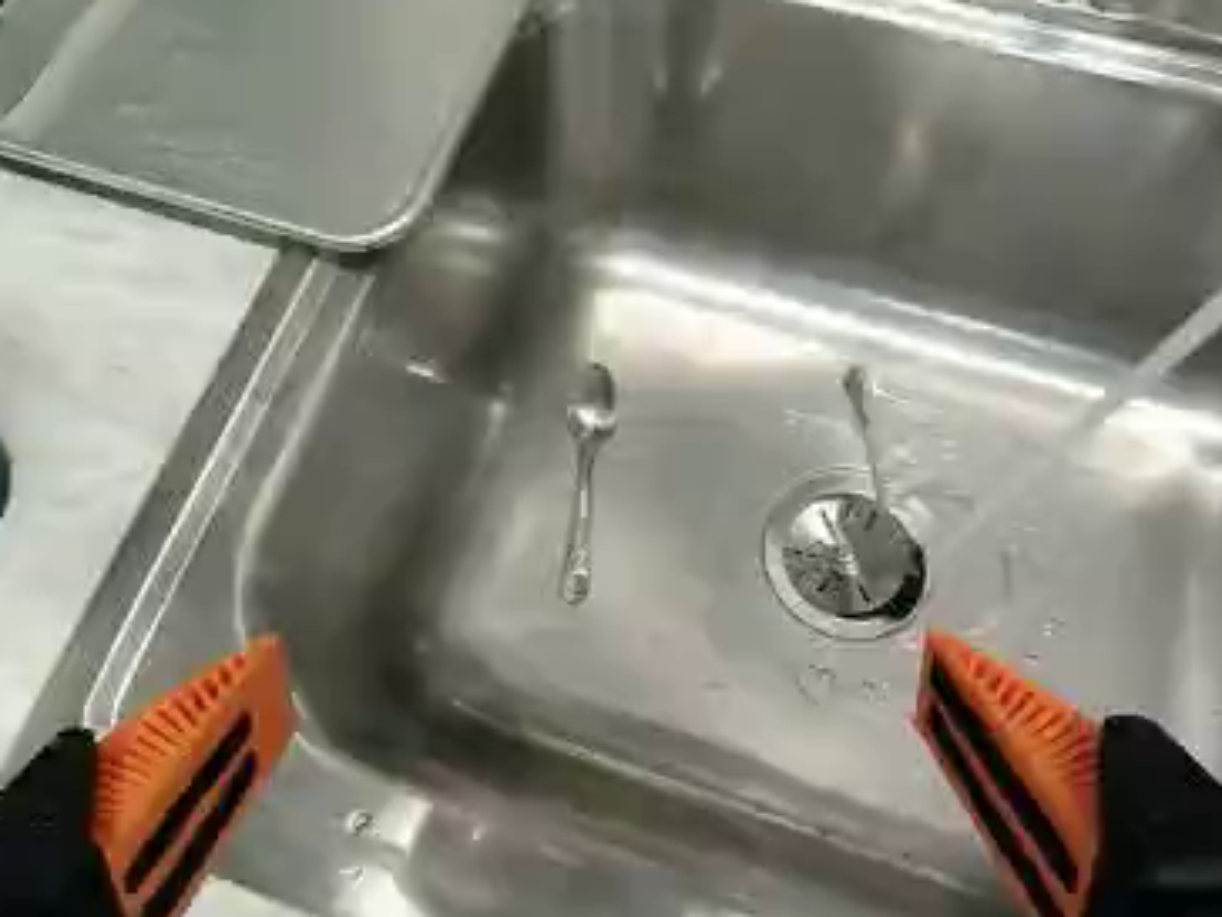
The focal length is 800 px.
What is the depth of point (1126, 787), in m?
0.120
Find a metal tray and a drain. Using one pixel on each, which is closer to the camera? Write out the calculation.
Metal tray: pixel (256, 35), depth ≈ 39.1 cm
Drain: pixel (840, 555), depth ≈ 52.7 cm
Depths: 39.1 < 52.7
Answer: metal tray
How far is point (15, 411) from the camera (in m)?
0.328
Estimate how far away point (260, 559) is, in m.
0.312
